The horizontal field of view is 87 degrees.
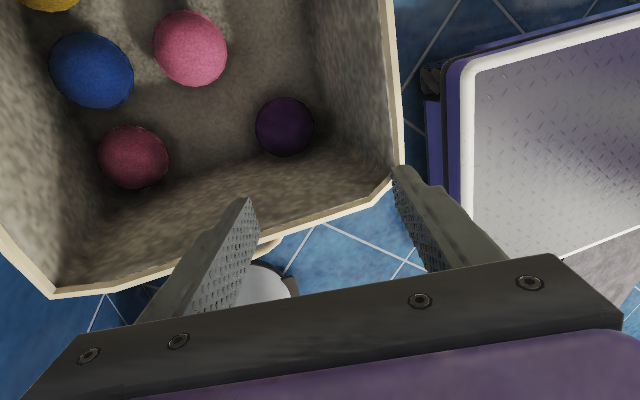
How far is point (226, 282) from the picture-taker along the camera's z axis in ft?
0.432

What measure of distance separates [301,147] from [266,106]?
54mm

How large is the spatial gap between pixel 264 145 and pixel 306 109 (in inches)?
2.29

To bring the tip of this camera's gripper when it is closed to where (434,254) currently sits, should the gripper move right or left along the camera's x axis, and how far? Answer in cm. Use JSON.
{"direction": "right", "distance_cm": 3.4}

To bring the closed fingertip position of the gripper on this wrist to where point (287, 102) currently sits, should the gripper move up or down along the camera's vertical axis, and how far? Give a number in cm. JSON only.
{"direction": "up", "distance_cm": 9.9}

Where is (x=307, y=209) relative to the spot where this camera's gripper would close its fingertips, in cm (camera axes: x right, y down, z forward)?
(-1.1, 0.6, 7.2)

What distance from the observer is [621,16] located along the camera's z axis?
2.102 ft

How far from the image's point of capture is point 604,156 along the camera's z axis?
71.2 cm

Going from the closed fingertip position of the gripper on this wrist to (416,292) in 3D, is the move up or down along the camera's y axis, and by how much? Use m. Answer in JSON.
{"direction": "down", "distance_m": 0.018}

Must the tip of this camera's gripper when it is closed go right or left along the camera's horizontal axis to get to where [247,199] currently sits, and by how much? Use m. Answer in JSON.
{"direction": "left", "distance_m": 0.040}

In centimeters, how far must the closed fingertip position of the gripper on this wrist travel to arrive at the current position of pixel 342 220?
63.9

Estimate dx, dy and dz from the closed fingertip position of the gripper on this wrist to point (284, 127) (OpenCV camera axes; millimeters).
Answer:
(-36, -72, 146)

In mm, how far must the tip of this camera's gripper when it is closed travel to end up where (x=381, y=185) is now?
84

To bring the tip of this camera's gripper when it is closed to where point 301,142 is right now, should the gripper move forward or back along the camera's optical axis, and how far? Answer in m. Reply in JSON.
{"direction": "forward", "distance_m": 0.160}

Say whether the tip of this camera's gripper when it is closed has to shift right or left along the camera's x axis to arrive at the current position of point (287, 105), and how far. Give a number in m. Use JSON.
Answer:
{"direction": "left", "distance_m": 0.034}

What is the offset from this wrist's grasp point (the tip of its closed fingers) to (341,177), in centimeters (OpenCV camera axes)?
(1.7, -2.1, 11.0)

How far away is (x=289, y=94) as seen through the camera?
0.378 m

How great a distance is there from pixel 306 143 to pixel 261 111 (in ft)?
0.183

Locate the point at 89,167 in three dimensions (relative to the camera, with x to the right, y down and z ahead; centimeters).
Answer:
(-21.9, -3.1, 32.1)

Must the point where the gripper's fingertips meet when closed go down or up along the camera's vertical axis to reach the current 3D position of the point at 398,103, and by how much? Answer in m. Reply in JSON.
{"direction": "up", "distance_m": 0.067}
